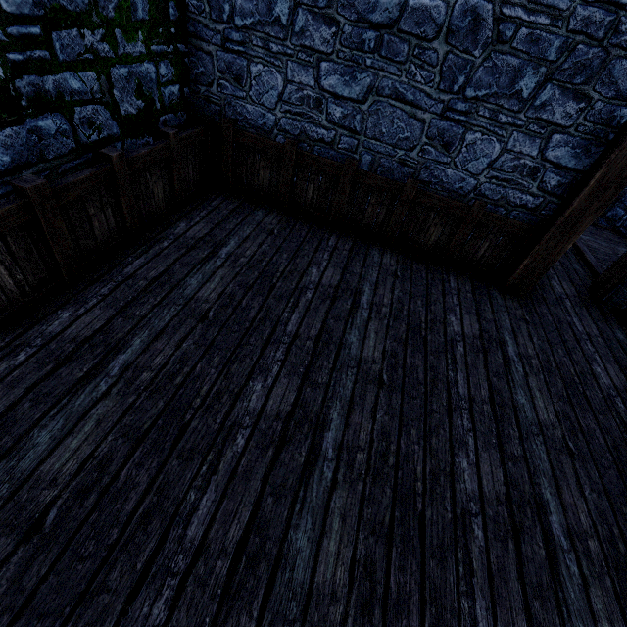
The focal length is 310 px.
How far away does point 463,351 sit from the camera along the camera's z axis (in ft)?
12.7

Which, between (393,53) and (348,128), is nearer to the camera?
(393,53)

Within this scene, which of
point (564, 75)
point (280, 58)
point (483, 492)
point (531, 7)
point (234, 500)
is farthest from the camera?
point (280, 58)

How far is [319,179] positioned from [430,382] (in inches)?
135

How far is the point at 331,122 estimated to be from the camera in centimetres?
438

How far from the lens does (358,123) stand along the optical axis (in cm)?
430

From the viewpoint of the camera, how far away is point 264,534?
84.8 inches

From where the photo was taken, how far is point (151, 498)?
2164 mm

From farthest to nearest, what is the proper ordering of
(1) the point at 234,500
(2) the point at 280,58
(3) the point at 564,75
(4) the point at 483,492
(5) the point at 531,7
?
(2) the point at 280,58, (3) the point at 564,75, (5) the point at 531,7, (4) the point at 483,492, (1) the point at 234,500

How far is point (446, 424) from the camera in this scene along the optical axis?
10.1ft

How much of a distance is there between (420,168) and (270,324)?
3.10 m

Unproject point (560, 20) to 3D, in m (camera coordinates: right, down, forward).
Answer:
(2.54, -3.01, 3.22)

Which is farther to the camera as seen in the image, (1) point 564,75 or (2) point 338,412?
(1) point 564,75

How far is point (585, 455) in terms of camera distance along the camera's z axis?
10.4 ft

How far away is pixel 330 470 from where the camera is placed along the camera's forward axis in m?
2.54

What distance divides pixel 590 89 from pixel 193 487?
5.57 m

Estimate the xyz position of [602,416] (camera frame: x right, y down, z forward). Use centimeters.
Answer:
(331, 118, 359)

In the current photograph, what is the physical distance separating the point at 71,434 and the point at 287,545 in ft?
5.82

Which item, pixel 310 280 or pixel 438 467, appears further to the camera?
pixel 310 280

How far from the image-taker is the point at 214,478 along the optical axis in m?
2.33

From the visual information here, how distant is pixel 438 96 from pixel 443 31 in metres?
0.60

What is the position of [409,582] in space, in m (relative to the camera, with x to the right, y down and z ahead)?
(0.66, 1.83, 2.14)

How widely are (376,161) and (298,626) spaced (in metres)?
4.97
